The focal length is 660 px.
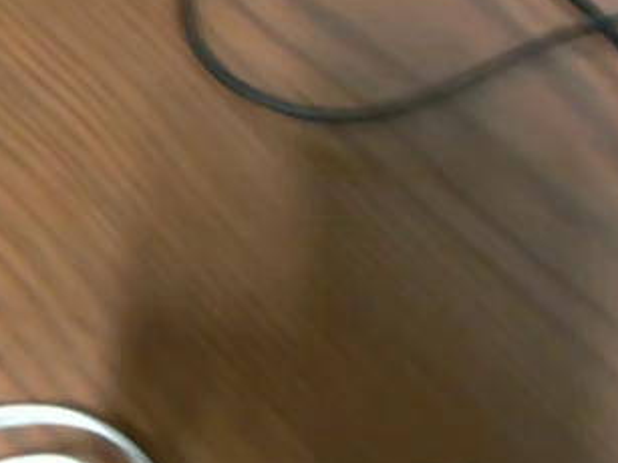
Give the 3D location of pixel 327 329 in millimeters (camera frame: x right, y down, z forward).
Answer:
(5, 30, 204)

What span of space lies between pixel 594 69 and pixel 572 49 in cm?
1.1

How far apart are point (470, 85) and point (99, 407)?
171 millimetres

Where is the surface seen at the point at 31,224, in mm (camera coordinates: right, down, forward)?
(-85, -3, 189)

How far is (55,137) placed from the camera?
20.2cm

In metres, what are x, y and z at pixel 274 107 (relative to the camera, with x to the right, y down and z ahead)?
(-0.013, -0.042, 0.227)

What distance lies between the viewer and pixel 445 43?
0.840 feet

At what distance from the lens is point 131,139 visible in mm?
209

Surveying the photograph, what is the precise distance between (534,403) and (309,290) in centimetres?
7.7

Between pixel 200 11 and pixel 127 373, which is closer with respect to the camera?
pixel 127 373

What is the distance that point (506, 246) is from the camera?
9.11 inches

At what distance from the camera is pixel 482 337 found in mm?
217

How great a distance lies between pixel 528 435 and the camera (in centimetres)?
20.9

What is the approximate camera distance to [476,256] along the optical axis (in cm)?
22.7

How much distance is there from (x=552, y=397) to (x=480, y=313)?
33 millimetres

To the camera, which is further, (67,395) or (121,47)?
(121,47)

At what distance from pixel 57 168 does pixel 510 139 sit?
157 millimetres

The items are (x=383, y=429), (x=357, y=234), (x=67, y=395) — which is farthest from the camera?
(x=357, y=234)

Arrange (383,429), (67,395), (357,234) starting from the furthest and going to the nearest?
(357,234) > (383,429) > (67,395)

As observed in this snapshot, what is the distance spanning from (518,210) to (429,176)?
1.27 inches

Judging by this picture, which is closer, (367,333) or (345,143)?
(367,333)

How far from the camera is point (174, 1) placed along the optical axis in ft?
0.762

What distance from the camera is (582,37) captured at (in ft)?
0.899
